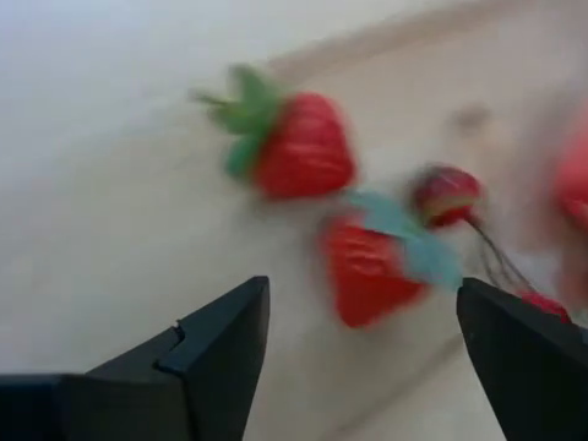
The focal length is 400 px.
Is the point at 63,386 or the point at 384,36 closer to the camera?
the point at 63,386

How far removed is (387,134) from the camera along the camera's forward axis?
0.467 feet

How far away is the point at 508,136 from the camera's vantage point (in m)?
0.15

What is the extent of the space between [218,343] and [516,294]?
11.9 centimetres

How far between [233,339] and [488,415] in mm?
105

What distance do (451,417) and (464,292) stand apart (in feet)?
0.18

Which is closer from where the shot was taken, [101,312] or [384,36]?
[101,312]

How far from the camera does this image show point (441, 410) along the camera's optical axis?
0.420ft

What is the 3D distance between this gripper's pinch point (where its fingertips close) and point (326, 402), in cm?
4.1

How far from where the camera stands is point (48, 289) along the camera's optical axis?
0.12 metres

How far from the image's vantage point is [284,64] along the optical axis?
0.14 m

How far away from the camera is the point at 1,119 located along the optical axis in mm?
121

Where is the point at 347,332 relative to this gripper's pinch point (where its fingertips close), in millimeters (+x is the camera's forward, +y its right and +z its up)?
(19, -2, -16)

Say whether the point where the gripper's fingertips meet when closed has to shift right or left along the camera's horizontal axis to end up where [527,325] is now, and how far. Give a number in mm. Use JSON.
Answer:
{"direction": "right", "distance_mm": 25}

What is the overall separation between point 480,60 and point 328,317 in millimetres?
120

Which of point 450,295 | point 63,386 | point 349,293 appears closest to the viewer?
point 63,386

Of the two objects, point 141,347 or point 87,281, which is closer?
point 141,347

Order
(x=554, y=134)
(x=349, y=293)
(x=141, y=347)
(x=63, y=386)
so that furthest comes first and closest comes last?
(x=554, y=134), (x=349, y=293), (x=141, y=347), (x=63, y=386)

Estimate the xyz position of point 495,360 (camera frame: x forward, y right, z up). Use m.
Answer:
(0.083, 0.044, -0.031)

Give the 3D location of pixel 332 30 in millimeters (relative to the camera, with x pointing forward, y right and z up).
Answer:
(146, 14, 70)

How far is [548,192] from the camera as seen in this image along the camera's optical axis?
15.0 centimetres

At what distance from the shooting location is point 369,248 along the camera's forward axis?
108mm

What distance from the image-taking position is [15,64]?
0.409 feet

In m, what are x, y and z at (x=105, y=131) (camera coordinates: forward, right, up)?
(0.126, -0.057, 0.027)

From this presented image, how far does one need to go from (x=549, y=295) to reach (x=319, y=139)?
0.11 m

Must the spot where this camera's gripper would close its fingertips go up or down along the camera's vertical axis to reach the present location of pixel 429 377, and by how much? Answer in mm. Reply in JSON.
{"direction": "down", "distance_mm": 33}
